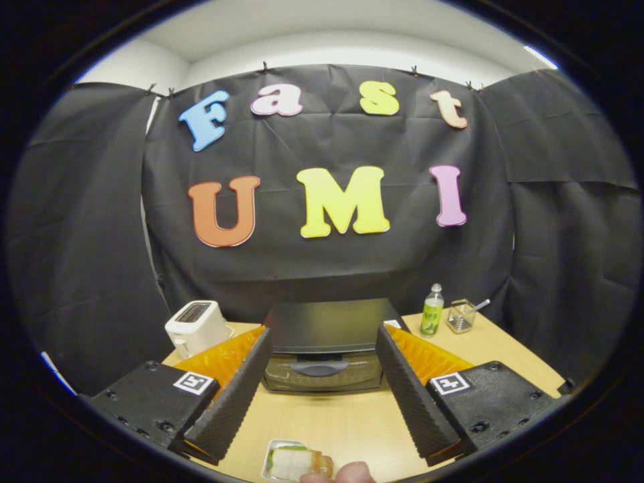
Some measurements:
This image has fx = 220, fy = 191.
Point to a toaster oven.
(325, 349)
